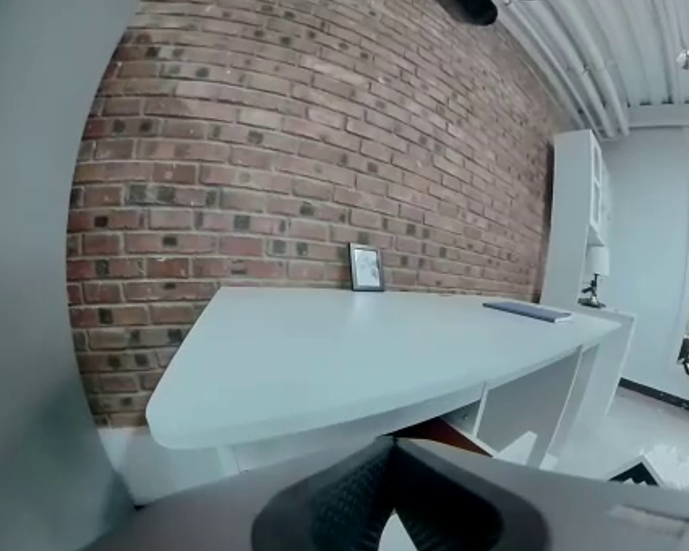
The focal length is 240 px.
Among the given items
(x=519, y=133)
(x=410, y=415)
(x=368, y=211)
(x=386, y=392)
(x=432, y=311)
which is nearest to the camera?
(x=386, y=392)

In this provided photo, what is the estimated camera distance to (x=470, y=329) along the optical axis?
32.4 cm

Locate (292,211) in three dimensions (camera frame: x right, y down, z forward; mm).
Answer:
(-143, -177, 687)

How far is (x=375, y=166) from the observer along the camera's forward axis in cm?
77.6

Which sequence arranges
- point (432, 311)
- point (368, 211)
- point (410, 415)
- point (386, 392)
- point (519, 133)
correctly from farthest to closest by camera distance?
point (519, 133)
point (368, 211)
point (432, 311)
point (410, 415)
point (386, 392)

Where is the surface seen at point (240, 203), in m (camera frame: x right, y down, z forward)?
(-0.267, -0.189, 0.630)

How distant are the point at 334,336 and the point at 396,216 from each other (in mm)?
659

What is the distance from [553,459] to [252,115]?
1649 millimetres

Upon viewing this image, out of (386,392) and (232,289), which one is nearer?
(386,392)

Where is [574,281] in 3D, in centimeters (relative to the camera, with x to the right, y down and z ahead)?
(135.3, -2.6, 108.0)

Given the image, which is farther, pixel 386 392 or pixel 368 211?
pixel 368 211

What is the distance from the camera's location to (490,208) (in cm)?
103.5

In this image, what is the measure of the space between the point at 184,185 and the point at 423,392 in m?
0.69

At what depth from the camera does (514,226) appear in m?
1.14

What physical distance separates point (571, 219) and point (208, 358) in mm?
1749

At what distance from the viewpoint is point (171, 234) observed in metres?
0.56

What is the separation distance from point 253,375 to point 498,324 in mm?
404

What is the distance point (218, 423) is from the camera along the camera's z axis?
3.76 inches

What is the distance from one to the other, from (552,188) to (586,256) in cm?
55.4

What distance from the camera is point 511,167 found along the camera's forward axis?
109.0cm

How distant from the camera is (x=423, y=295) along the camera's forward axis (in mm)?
780

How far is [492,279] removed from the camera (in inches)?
42.86

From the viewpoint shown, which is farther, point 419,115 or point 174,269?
point 419,115
